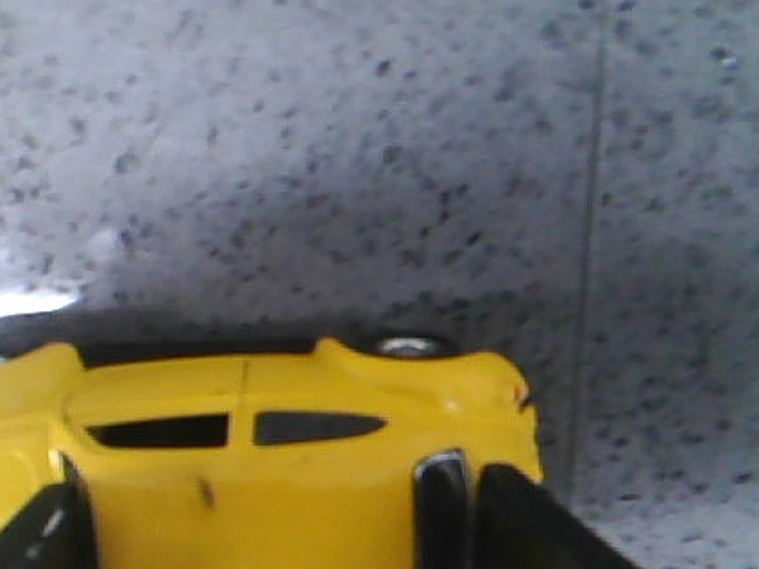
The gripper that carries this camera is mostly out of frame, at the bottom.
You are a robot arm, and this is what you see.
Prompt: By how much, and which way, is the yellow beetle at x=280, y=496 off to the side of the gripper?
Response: left 0.002 m

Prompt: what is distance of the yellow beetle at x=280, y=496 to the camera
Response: 0.109 m

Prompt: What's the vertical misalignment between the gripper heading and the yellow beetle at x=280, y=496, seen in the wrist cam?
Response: up 0.010 m

